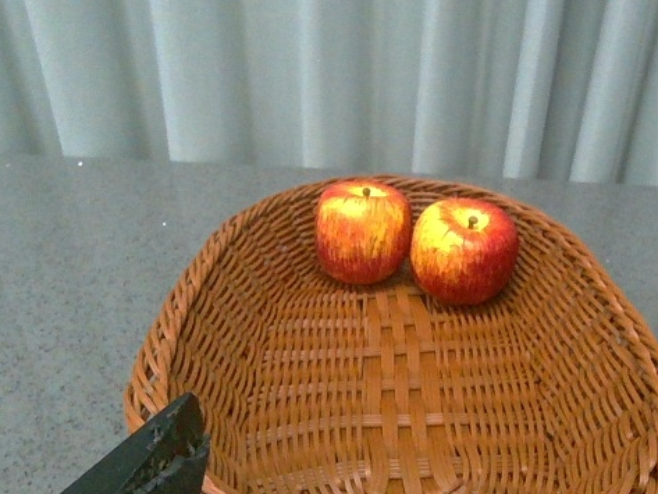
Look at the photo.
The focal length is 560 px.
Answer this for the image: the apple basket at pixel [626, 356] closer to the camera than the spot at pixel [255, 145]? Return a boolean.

True

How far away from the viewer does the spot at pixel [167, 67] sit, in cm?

65.0 centimeters

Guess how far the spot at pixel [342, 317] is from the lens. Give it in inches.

14.2 inches

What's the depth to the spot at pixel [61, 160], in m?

0.713 meters

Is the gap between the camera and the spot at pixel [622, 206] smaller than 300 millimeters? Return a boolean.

False

